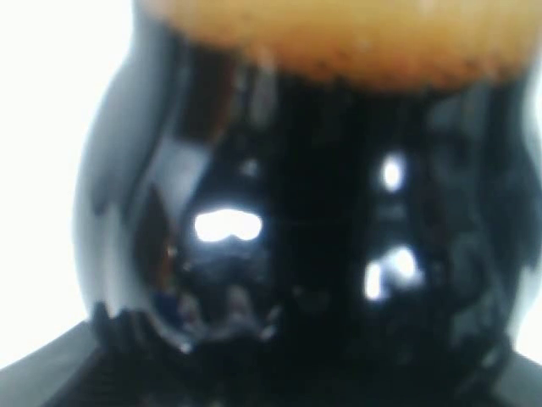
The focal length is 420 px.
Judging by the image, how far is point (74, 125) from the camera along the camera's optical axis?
311 mm

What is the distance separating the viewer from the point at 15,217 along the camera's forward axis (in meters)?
0.247

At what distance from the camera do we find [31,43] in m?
0.388

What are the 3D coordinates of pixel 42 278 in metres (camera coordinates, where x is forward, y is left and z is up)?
(0.220, 0.118, -0.049)

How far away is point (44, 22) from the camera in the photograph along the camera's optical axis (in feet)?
1.367

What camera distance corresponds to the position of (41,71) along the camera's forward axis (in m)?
0.356

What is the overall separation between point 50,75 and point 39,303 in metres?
0.217

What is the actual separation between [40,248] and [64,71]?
0.188 meters

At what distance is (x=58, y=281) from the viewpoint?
0.219 metres

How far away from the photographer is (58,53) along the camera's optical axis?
1.243 ft

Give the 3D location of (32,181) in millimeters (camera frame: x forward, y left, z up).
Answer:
(268, 151, 2)

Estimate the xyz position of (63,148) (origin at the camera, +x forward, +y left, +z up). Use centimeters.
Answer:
(29.2, 14.3, 2.5)

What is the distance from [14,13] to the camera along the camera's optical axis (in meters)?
0.425

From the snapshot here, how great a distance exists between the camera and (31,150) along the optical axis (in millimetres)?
286

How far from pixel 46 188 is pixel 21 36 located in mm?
212
